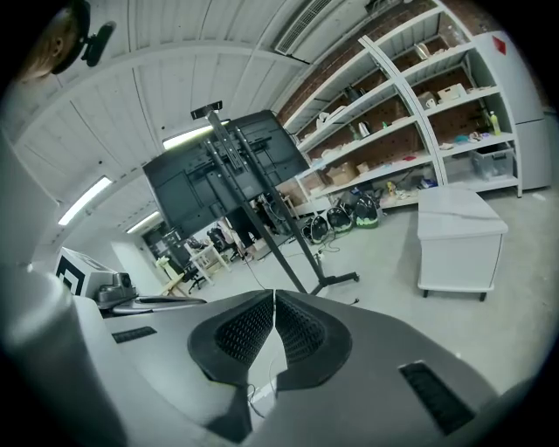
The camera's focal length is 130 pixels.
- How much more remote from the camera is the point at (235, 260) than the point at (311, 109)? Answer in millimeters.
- 1754 mm
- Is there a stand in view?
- yes
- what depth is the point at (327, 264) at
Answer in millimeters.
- 1380 mm
